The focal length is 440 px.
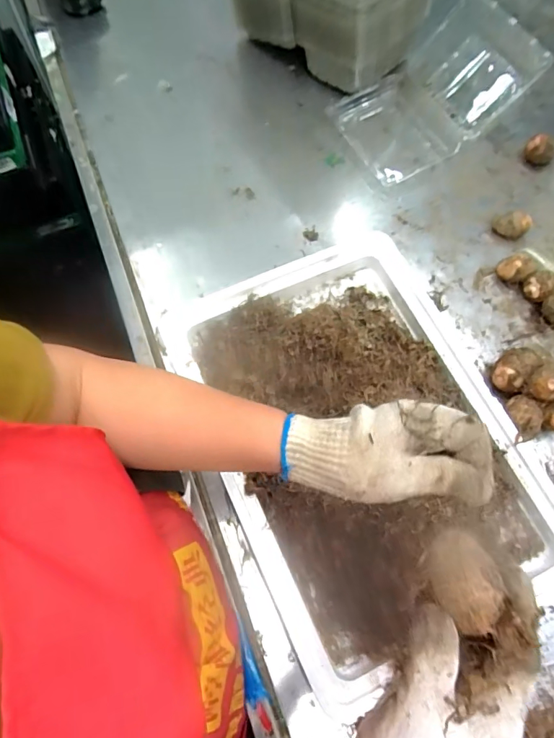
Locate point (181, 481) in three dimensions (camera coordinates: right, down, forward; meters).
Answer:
(-0.097, 0.117, 0.452)

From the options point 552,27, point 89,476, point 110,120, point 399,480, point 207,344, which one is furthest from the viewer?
point 552,27

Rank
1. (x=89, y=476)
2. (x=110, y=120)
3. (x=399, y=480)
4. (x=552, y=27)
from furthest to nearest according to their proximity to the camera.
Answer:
(x=552, y=27) → (x=110, y=120) → (x=399, y=480) → (x=89, y=476)

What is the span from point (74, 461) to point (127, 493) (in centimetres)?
4.2

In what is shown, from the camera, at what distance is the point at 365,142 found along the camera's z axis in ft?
2.258

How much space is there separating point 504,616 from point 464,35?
0.802 m

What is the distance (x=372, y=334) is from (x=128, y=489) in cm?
32.6

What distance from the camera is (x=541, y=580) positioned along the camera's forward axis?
0.398m

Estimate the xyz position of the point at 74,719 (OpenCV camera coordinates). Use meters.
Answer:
(-0.078, 0.137, 0.167)

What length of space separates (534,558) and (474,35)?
739 mm

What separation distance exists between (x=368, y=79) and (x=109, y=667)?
77.7 cm

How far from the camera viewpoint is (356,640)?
0.397m

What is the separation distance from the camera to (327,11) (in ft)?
2.077

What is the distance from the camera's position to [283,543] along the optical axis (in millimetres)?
432

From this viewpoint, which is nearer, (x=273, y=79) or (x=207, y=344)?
(x=207, y=344)

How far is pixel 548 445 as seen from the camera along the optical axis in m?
0.489

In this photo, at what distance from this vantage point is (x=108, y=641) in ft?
0.633

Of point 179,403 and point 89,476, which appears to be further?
point 179,403

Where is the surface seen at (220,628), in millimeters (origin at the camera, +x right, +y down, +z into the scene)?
(-45, 207, 341)

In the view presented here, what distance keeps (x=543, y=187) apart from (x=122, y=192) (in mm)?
592

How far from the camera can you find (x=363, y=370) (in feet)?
1.450

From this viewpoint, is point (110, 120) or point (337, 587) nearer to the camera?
point (337, 587)

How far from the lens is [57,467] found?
0.221m
